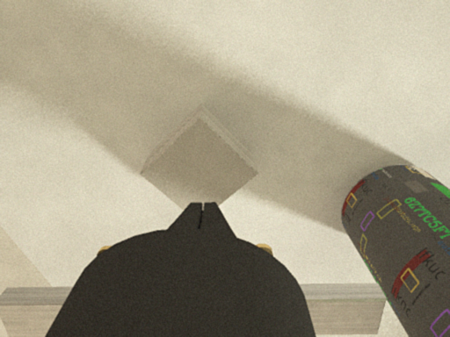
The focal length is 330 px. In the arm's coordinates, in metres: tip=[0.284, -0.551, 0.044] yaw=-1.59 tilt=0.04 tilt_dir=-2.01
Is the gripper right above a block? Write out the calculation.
Block: at (199, 161)
Where the gripper would land: (205, 181)
Gap right in the picture: about -0.002 m
Gap up in the picture: about 0.010 m
Picture right, in the arm's axes = (cos(yaw), sin(yaw)) = (cos(-1.59), sin(-1.59)) = (-0.019, -1.000)
Picture up, in the arm's axes = (-sin(yaw), cos(yaw)) = (1.000, -0.019)
Move = gap right * picture right + gap up * picture up = -0.002 * (-0.019, -1.000) + 0.010 * (1.000, -0.019) = (0.010, 0.002) m
Goal = tip + move = (0.284, -0.551) + (0.010, 0.002) = (0.294, -0.549) m
Distance to move = sqrt(0.010^2 + 0.002^2) = 0.010 m
Lined up (within 0.02 m)? 0.010 < 0.02, so yes
